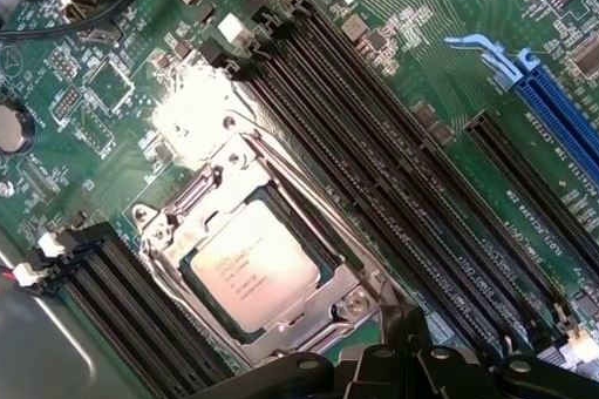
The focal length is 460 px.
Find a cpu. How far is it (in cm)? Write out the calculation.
Location: (247, 265)
Edges: (221, 231), (288, 307)
Size in pixels = √((288 − 221)² + (307 − 231)²) = 101 px
Real size ≈ 3.8 cm
Depth = focal length × real size ÷ size in pixels = 460 × 3.8 ÷ 101 = 17.3 cm
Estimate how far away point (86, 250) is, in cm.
18.8
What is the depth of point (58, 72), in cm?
18.6
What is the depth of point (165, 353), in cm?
19.7
